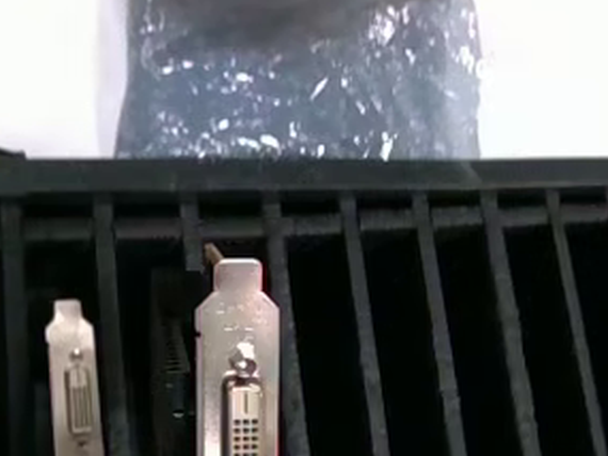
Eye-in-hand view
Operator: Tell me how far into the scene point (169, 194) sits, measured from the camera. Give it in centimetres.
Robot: approximately 35 centimetres
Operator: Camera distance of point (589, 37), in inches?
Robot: approximately 26 inches
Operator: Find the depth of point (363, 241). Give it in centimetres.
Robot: approximately 41 centimetres
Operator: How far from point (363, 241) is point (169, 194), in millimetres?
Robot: approximately 103 millimetres
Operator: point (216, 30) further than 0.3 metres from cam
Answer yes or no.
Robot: yes
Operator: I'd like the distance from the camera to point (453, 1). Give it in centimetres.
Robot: approximately 56 centimetres
